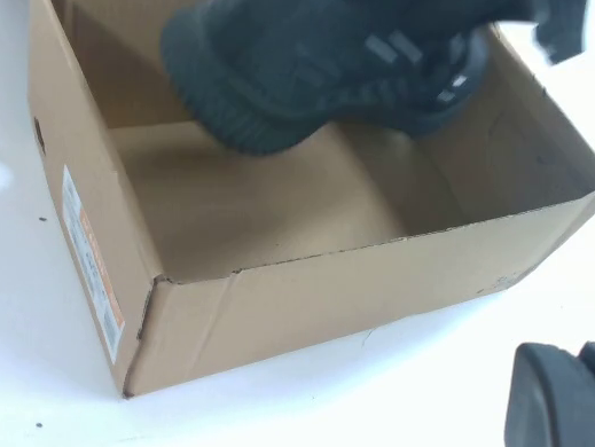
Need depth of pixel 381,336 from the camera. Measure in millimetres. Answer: 479 millimetres
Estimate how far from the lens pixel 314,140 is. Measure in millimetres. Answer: 576 millimetres
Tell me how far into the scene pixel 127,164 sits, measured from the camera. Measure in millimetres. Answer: 500 millimetres
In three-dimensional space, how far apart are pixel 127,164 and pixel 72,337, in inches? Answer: 5.5 inches
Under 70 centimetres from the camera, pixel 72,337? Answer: yep
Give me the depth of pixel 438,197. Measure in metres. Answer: 0.581 metres
